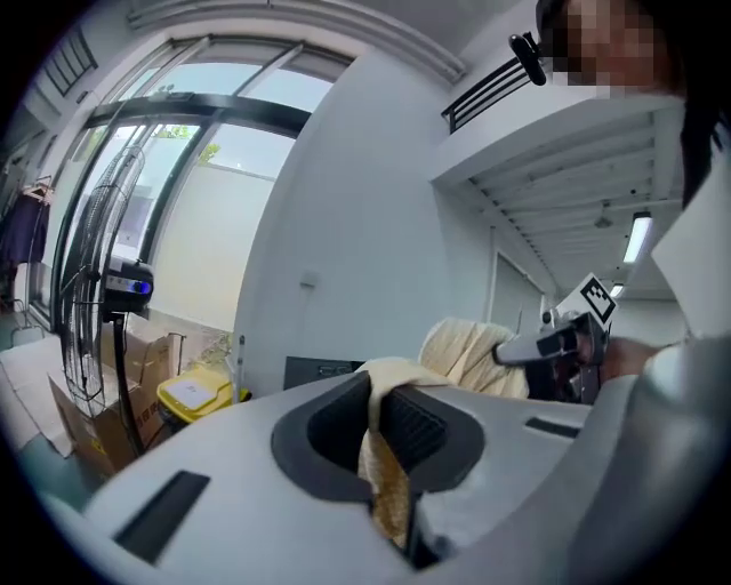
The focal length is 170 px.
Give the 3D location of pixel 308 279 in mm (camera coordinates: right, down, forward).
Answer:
(-342, -60, 1008)

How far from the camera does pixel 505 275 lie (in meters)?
2.269

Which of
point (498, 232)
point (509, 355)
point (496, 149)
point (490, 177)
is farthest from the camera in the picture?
point (498, 232)

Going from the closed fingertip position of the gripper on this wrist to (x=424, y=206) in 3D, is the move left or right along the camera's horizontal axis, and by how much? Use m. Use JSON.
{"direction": "right", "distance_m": 0.494}

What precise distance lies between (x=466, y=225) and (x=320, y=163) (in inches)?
59.59

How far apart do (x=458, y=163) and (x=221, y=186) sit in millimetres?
1906

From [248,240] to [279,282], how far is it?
0.522 metres

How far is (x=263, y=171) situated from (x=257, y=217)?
41.8 cm

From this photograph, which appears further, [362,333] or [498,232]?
[498,232]

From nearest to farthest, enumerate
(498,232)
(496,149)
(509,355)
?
(509,355), (496,149), (498,232)

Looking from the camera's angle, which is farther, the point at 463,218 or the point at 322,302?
the point at 463,218

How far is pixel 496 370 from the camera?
6.22 inches

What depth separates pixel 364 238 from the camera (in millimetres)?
1151

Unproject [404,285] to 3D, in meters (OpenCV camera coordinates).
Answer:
(0.295, -0.033, 1.295)

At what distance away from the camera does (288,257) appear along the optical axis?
95.5cm

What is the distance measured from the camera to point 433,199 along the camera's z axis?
1.415 metres

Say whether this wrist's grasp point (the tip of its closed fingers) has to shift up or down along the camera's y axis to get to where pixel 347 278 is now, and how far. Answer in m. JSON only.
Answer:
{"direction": "up", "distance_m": 0.126}

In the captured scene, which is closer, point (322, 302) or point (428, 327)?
point (322, 302)

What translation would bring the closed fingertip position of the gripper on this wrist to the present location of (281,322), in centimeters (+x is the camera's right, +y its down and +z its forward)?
(-50.2, 14.2, 83.5)

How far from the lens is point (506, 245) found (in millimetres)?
2046

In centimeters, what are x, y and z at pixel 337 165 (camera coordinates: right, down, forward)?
(-19.9, -86.9, 105.0)

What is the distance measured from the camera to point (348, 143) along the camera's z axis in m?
1.073

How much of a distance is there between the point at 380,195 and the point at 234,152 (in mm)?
1321

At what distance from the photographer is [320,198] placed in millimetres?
1016

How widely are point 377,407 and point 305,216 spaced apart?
1.099 m

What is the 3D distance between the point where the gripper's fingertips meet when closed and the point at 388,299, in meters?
1.141

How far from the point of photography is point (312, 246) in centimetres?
101.1
